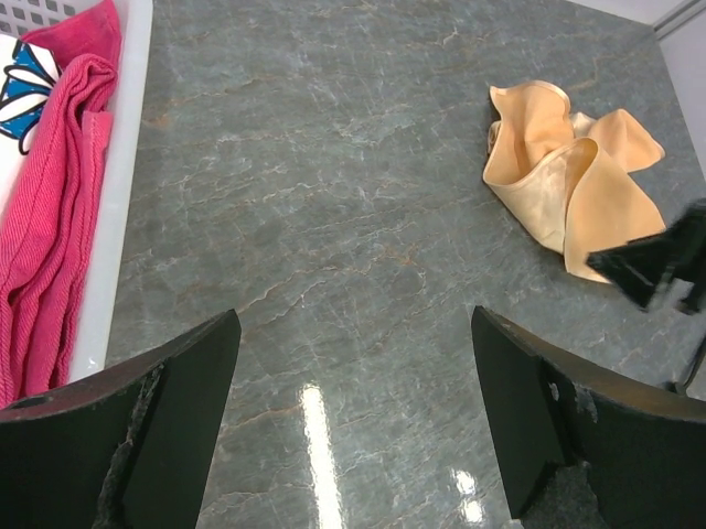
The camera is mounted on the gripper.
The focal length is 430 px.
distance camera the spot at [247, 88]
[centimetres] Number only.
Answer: 40.9
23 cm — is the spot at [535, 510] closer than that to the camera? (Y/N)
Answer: Y
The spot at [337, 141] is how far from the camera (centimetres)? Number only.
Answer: 43.6
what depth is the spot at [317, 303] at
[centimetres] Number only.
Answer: 38.7
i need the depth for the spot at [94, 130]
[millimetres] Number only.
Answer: 242
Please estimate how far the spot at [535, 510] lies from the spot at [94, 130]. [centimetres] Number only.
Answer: 27.3
